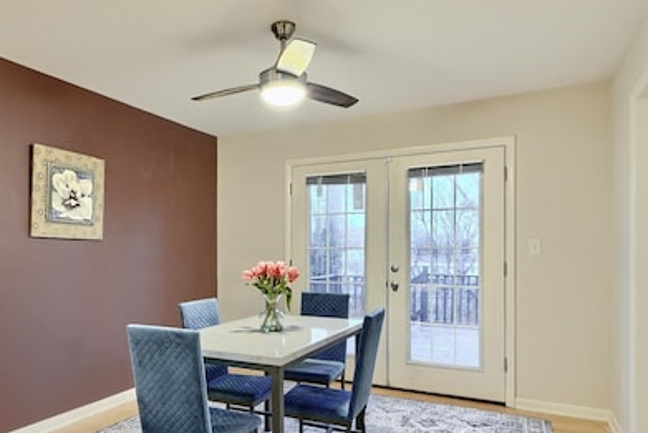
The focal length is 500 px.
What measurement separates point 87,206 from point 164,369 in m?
2.03

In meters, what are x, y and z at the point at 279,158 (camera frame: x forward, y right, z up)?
(4.84, -0.46, 0.55)

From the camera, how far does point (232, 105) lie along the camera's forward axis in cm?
404

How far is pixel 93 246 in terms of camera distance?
349cm

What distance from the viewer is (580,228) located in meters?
3.91

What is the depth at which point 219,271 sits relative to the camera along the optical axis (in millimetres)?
5021

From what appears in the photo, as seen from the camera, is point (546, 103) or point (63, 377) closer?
point (63, 377)

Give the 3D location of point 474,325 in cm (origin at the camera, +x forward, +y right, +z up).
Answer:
(415, 117, -89)

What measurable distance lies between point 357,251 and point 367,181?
620mm

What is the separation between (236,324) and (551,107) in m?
2.83

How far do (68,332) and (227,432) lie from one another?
73.2 inches

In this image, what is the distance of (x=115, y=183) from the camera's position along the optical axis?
12.2 feet

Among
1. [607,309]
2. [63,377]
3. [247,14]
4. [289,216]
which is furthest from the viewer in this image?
[289,216]

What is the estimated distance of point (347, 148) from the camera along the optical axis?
4600 millimetres

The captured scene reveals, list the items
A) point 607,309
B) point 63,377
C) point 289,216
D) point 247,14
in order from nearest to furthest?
point 247,14
point 63,377
point 607,309
point 289,216

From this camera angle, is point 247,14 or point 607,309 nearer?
point 247,14

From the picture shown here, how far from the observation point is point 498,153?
415 centimetres

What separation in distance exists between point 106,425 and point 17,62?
2.48m

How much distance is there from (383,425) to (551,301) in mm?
1584

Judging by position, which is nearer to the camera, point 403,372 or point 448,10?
point 448,10

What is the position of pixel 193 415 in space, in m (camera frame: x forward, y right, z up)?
(1.85, -0.52, -0.79)

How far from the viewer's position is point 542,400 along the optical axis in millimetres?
3937

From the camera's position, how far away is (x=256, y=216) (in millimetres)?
4912
